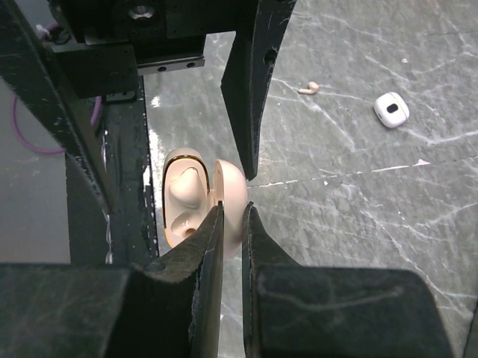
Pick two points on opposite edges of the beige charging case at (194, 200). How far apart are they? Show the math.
True size ≈ 4.2 cm
Endpoints: (162, 195), (245, 208)
Size in the image = √((245 - 162)² + (208 - 195)²) = 84 px
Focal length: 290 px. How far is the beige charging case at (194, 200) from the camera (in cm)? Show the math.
Depth = focal length · true size / size in the image = 290 · 4.2 / 84 = 14.5 cm
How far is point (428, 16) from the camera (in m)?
0.511
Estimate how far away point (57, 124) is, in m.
0.140
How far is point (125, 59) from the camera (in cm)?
16.5
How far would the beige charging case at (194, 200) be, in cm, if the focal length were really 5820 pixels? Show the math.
Depth = focal length · true size / size in the image = 5820 · 4.2 / 84 = 291.0 cm
